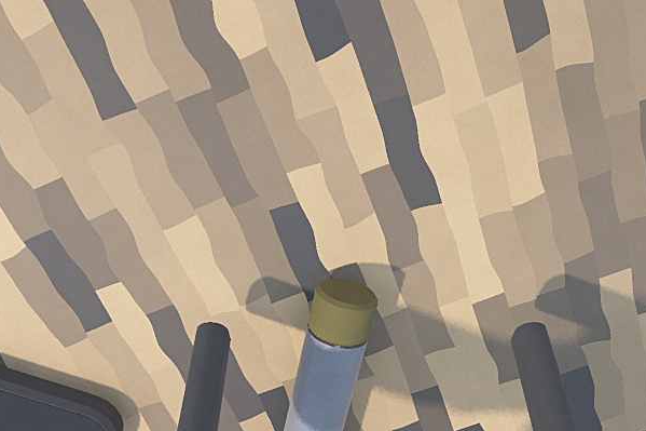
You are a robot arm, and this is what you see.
The distance from the fingertips to the marker at (320, 396) is 2.2 centimeters.
Ignoring sideways offset, the spot at (543, 281) is ahead of the fingertips along the gripper's pointing direction by 1.7 centimeters.
Relative to the end effector, the spot at (543, 281) falls on the right.
